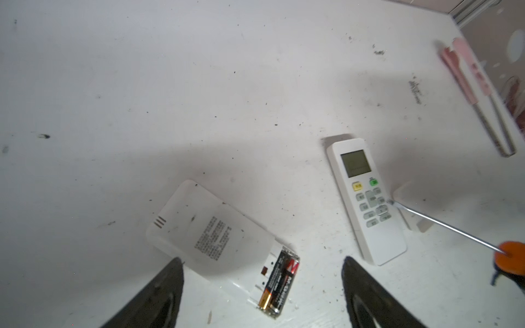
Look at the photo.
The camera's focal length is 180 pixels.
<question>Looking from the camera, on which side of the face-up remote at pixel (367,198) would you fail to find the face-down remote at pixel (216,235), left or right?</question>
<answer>Right</answer>
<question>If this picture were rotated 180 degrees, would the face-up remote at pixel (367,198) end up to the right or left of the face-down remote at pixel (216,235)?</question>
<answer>Left</answer>
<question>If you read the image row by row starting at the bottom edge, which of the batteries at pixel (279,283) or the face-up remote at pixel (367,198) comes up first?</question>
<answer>The batteries</answer>
